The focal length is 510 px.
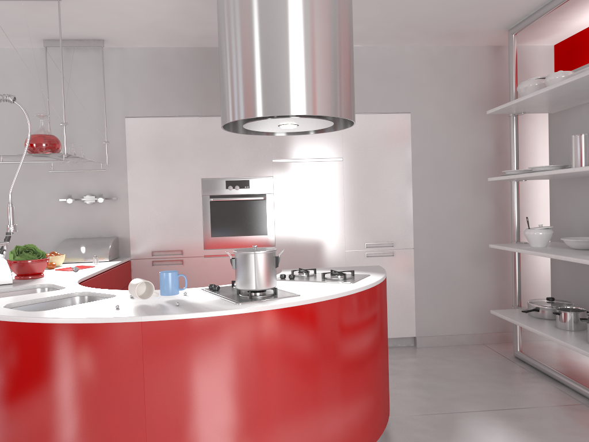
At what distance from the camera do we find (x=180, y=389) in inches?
75.1

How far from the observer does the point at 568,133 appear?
3.84 metres

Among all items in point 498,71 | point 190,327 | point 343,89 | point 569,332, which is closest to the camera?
point 190,327

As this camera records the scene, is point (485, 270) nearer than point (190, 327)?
No

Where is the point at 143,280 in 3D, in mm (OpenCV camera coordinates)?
(-621, 245, 2097)

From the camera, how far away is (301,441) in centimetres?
210

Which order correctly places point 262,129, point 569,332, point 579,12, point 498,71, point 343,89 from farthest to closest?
point 498,71
point 579,12
point 569,332
point 262,129
point 343,89

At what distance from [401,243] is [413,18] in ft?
5.94

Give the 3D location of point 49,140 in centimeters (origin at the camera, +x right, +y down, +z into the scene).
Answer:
(-153, -50, 317)

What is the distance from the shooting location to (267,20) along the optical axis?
2.14m

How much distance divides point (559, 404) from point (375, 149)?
7.64ft

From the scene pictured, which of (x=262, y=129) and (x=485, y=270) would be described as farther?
(x=485, y=270)

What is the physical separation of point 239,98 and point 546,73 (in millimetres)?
3420

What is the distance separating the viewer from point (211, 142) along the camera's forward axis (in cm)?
425

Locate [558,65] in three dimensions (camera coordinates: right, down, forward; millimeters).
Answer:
(2288, -1345, 4425)

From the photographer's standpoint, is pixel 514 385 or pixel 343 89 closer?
pixel 343 89

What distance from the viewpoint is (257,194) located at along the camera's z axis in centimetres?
430

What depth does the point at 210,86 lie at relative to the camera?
4237mm

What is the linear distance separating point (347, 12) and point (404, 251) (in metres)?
2.54

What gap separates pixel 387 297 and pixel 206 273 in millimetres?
1567

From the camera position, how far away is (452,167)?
14.5 ft

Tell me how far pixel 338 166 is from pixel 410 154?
0.63 m

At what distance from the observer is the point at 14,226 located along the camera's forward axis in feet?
7.42
